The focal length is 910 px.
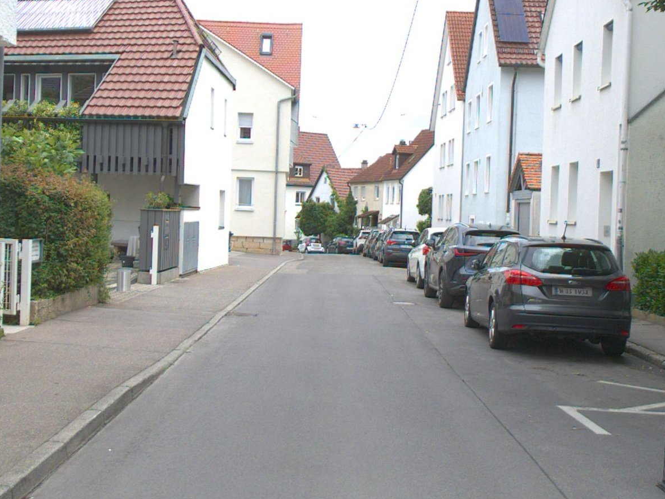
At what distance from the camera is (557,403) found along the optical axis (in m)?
8.34

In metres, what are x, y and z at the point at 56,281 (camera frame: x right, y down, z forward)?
(-3.87, 0.43, 12.73)

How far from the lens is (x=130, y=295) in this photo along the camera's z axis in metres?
17.5

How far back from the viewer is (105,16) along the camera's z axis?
26.8 m

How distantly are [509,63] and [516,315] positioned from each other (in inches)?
967

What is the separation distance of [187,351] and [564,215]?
40.1 feet

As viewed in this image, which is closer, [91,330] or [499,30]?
[91,330]

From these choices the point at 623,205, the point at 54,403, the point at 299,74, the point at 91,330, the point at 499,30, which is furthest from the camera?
the point at 299,74

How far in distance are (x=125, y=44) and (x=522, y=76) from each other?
16.3 meters

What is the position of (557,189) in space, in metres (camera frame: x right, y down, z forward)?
(5.33, -1.36, 21.73)

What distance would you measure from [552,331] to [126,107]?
1450 centimetres

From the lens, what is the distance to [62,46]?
25973mm

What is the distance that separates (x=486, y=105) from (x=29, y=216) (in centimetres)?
2833

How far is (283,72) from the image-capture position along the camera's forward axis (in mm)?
48552

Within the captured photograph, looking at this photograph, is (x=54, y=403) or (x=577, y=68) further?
(x=577, y=68)

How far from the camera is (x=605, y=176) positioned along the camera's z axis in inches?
696

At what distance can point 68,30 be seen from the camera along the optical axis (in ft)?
85.8

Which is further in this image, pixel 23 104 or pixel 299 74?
pixel 299 74

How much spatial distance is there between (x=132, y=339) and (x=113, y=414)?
4.43m

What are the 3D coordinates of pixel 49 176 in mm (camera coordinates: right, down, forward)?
(-4124, -1017, 13149)

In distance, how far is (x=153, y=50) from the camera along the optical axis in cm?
2478

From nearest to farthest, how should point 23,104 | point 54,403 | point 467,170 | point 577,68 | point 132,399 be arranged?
point 54,403, point 132,399, point 577,68, point 23,104, point 467,170

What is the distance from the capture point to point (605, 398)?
885 cm
